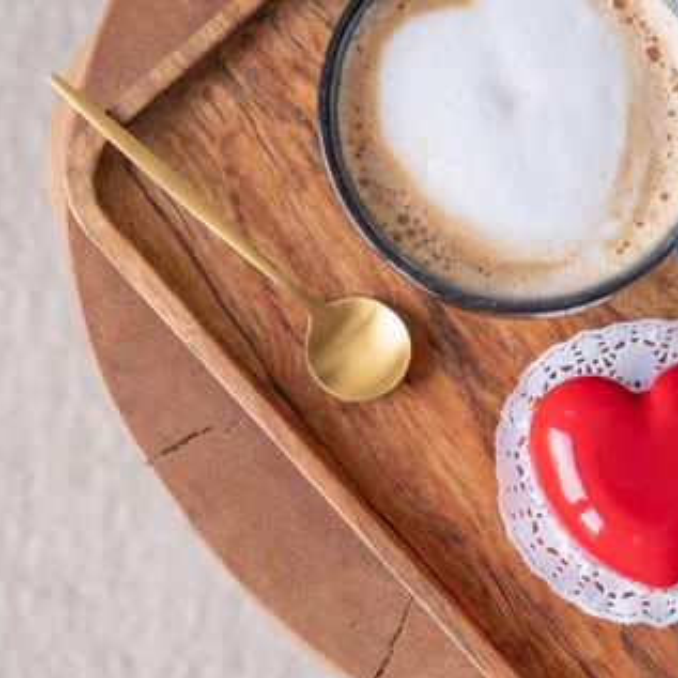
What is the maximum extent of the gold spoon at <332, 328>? The longest visible dimension of the gold spoon at <332, 328> is 5.3 inches.
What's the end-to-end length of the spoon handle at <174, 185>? The estimate for the length of the spoon handle at <174, 185> is 3.9 inches.
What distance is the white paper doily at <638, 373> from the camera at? From where the picture was taken, the white paper doily at <638, 373> is about 24.4 inches away.
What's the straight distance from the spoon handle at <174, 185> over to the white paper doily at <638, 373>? A string stretched from the spoon handle at <174, 185> to the white paper doily at <638, 373> would measure 5.7 inches.
